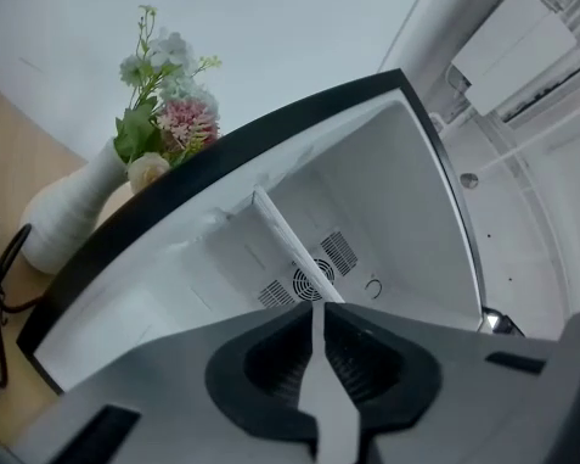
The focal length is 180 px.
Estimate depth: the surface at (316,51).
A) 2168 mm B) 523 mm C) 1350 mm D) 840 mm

B) 523 mm

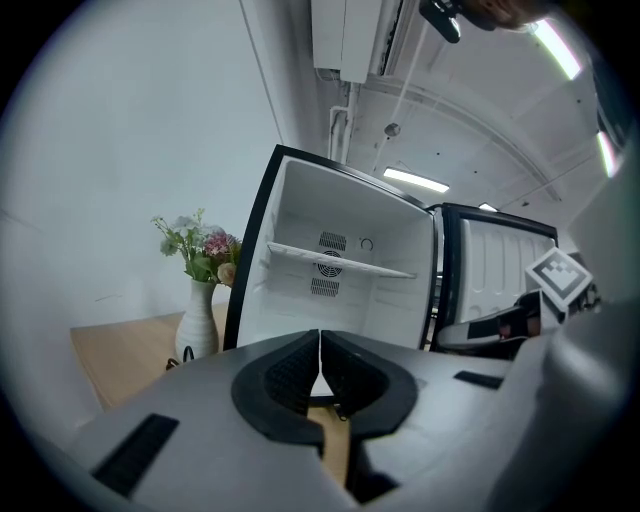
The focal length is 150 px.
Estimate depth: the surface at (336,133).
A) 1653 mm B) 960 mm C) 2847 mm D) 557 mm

A) 1653 mm

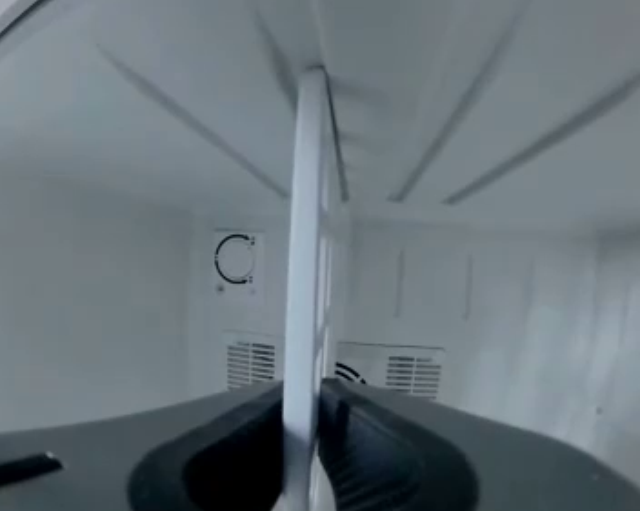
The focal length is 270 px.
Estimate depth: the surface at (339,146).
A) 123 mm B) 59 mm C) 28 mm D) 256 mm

A) 123 mm

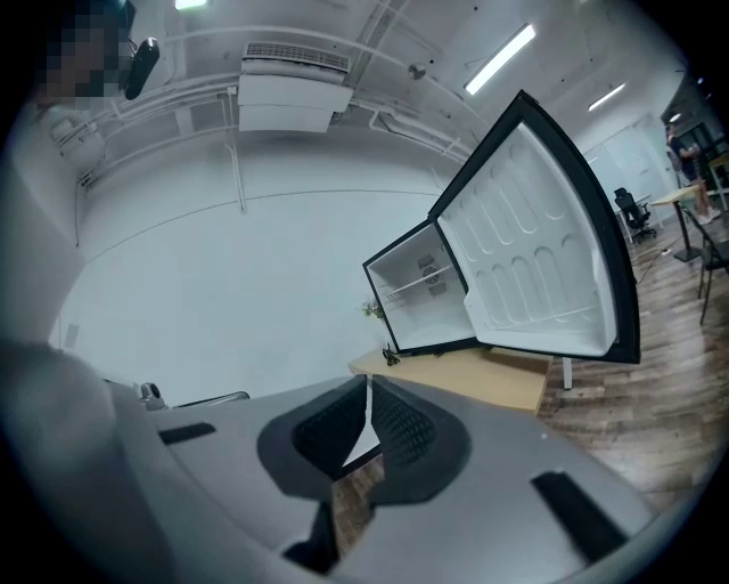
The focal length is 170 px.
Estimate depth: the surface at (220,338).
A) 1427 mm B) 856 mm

B) 856 mm

